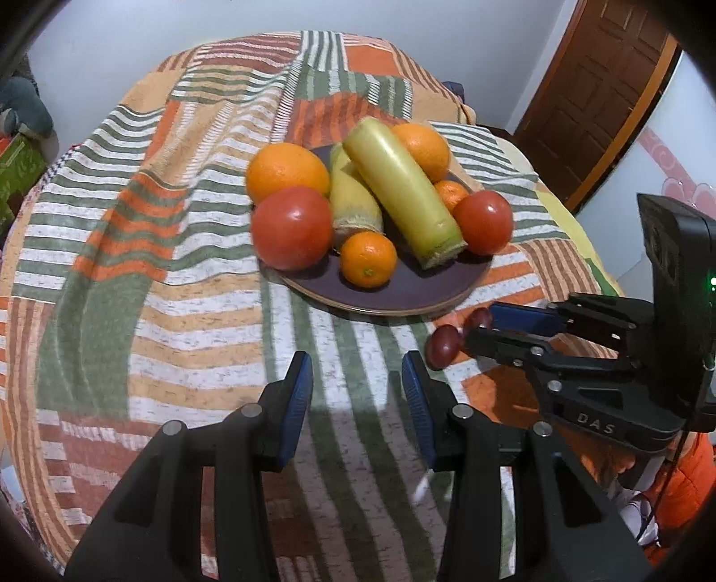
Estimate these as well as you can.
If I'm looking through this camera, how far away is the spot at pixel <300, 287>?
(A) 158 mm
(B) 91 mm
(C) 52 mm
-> (A)
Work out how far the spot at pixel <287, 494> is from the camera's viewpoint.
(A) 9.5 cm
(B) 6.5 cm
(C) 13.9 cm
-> (A)
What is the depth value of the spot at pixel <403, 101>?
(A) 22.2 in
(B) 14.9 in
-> (B)
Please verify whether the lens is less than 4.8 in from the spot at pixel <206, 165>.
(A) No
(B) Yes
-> (A)
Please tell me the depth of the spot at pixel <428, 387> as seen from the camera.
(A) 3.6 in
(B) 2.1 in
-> (A)
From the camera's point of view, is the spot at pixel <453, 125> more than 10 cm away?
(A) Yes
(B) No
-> (A)
